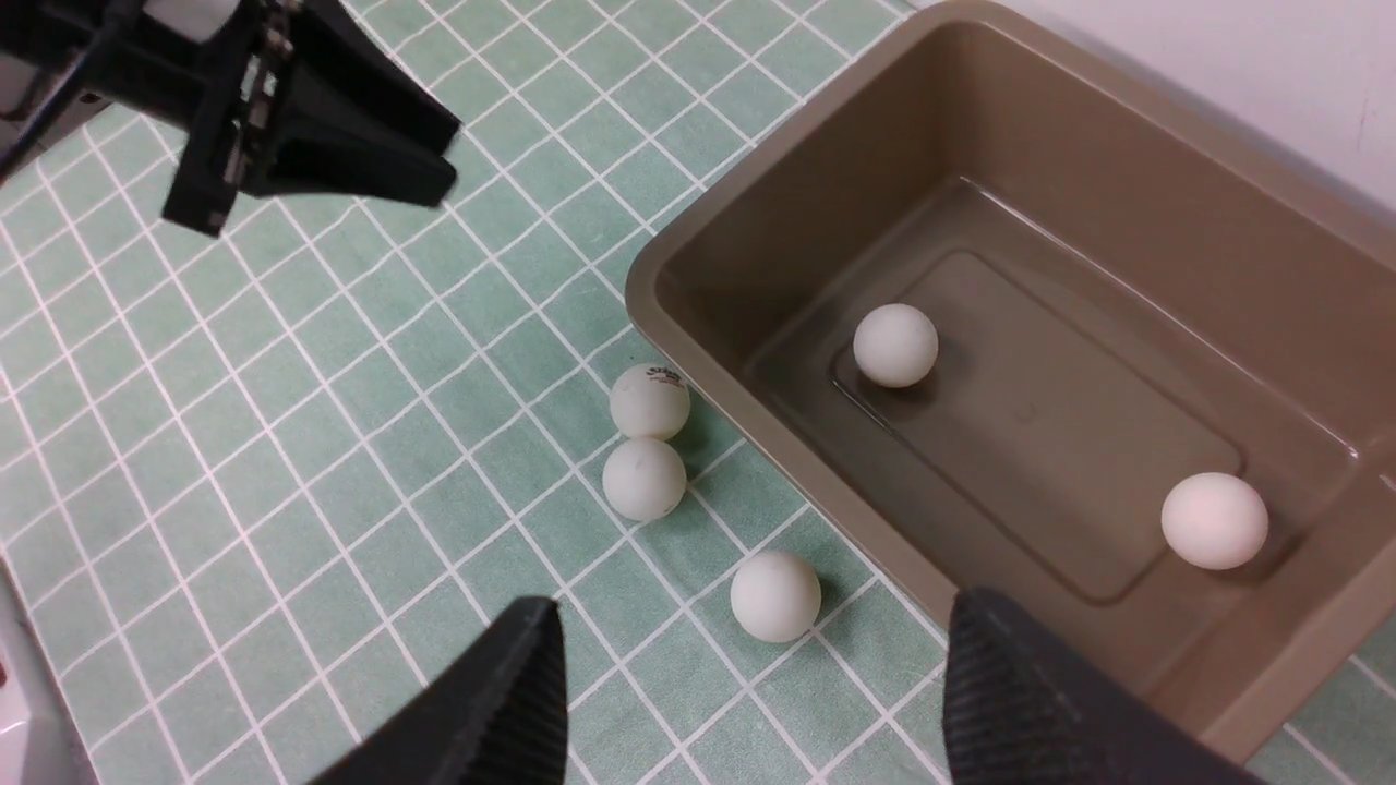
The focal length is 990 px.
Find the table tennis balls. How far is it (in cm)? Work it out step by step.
Location: (893, 346)
Opposite edges: (852, 345), (938, 345)
Span in pixels = 938 - 852 = 86 px
Actual span ~ 4.1 cm
Depth = focal length * actual span / span in pixels = 990 * 4.1 / 86 = 47.2 cm
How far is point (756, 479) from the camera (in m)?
0.489
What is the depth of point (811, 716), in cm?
43.3
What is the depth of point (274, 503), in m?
0.536
